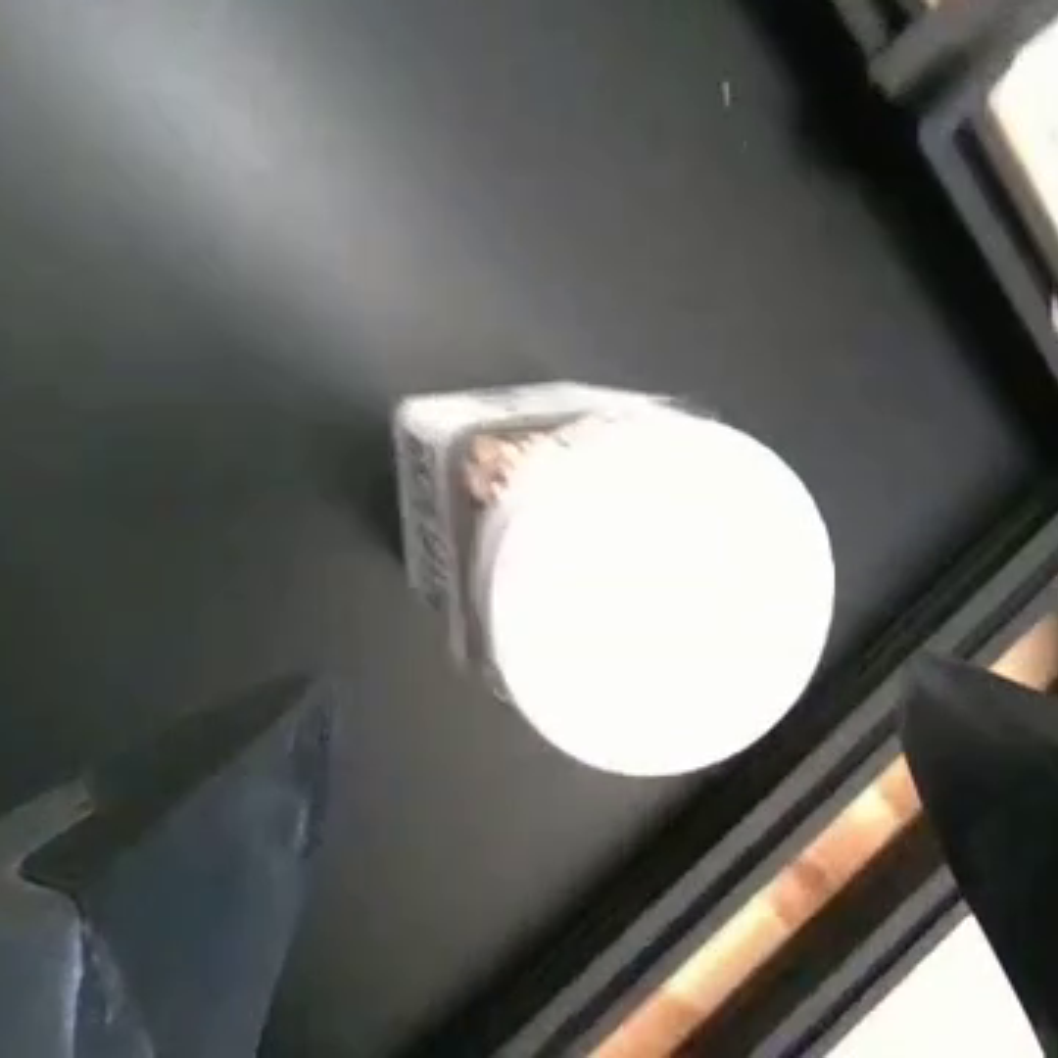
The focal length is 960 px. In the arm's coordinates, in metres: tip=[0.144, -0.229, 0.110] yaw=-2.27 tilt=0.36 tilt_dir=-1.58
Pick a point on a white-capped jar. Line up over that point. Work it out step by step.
White-capped jar: at (650, 601)
Where the gripper would land: (616, 677)
Error right in the image ≈ 0.004 m
Error up in the image ≈ 0.009 m
Image right, in the arm's axes = (cos(yaw), sin(yaw)) = (cos(-2.27), sin(-2.27)) = (-0.644, -0.765)
Image up, in the arm's axes = (-sin(yaw), cos(yaw)) = (0.765, -0.644)
Move = error right × image right + error up × image up = 0.004 × (-0.644, -0.765) + 0.009 × (0.765, -0.644) = (0.004, -0.009) m
Goal = tip + move = (0.144, -0.229) + (0.004, -0.009) = (0.148, -0.238) m
Length of the move = √(0.004² + (-0.009)²) = 0.010 m
Lined up before the move (within 0.02 m)? 0.010 < 0.02, so yes
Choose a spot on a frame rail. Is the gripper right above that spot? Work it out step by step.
Frame rail: at (1000, 636)
Where the gripper would land: (616, 677)
Error right in the image ≈ 0.137 m
Error up in the image ≈ -0.025 m, ignoring height (the point only appears above the landing spot because of the viewpoint)
Image right, in the arm's axes = (cos(yaw), sin(yaw)) = (cos(-2.27), sin(-2.27)) = (-0.644, -0.765)
Image up, in the arm's axes = (-sin(yaw), cos(yaw)) = (0.765, -0.644)
Move = error right × image right + error up × image up = 0.137 × (-0.644, -0.765) + (-0.025) × (0.765, -0.644) = (-0.107, -0.089) m
Goal = tip + move = (0.144, -0.229) + (-0.107, -0.089) = (0.037, -0.318) m
Length of the move = √((-0.107)² + (-0.089)²) = 0.139 m
Lined up (within 0.02 m)? 0.139 ≥ 0.02, so no
